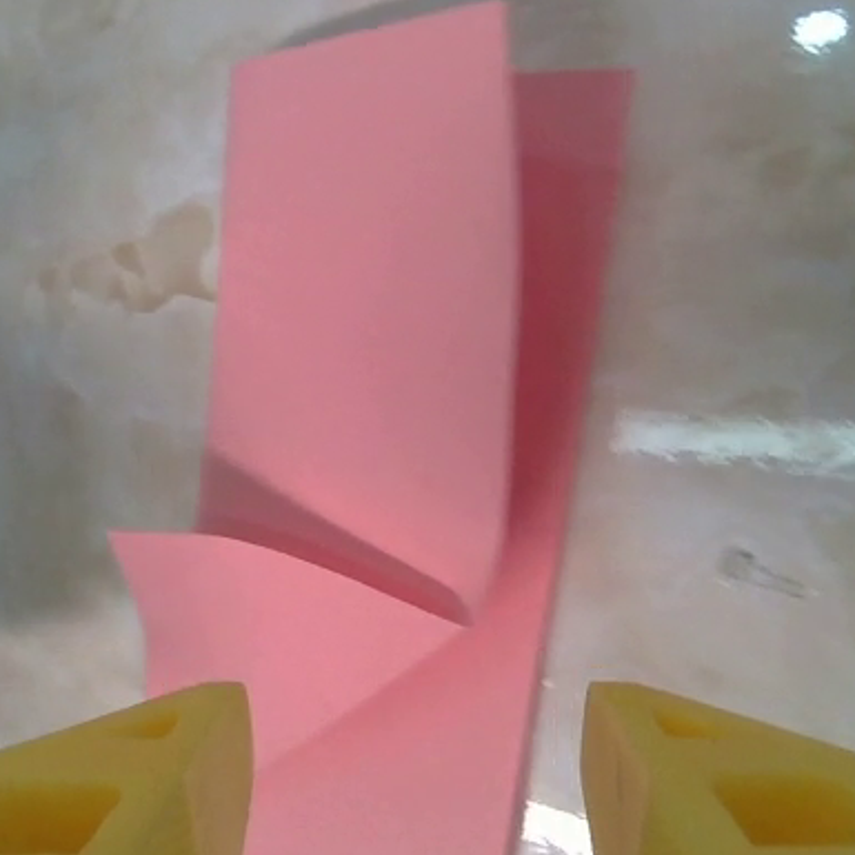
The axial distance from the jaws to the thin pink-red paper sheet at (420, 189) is 4.4 inches.
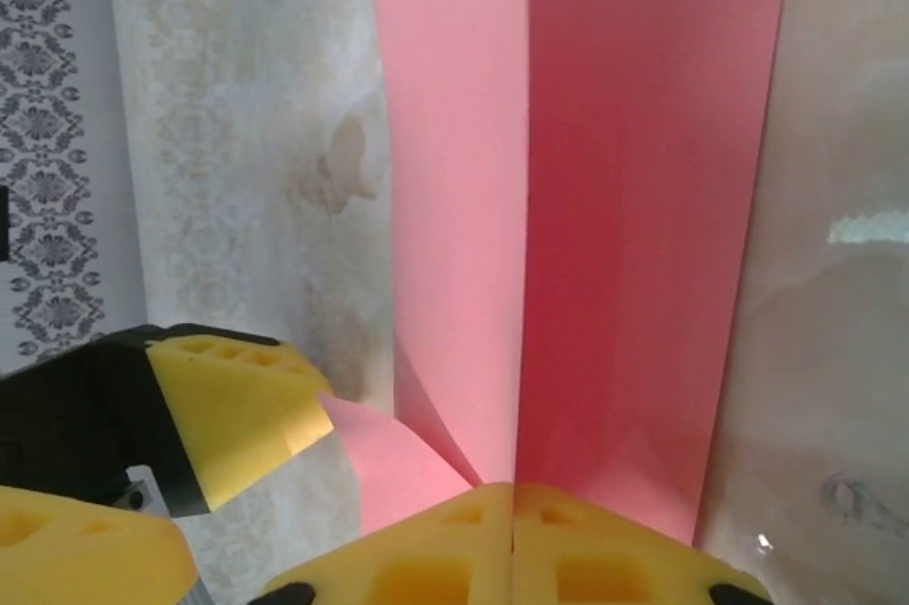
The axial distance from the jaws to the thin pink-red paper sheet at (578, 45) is 1.6 inches.
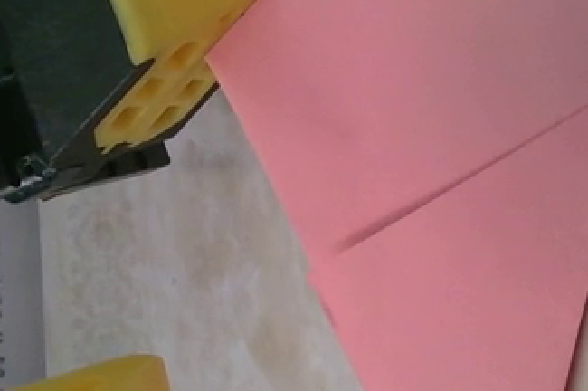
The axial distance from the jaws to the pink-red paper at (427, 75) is 3.0 inches.
